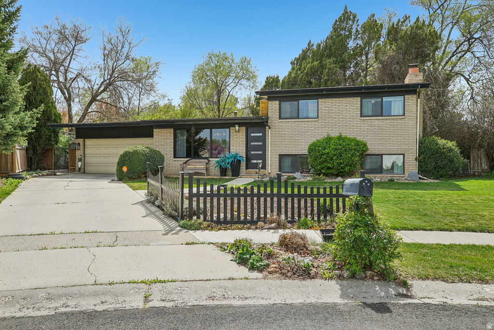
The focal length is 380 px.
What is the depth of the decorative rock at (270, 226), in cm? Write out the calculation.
Opposite edges: (262, 227), (277, 226)
Real span ~ 32.3 cm
Apparent span = sqrt((277 - 262)**2 + (227 - 226)**2) = 15 px
Depth = focal length * real span / apparent span = 380 * 32.3 / 15 = 818.3 cm
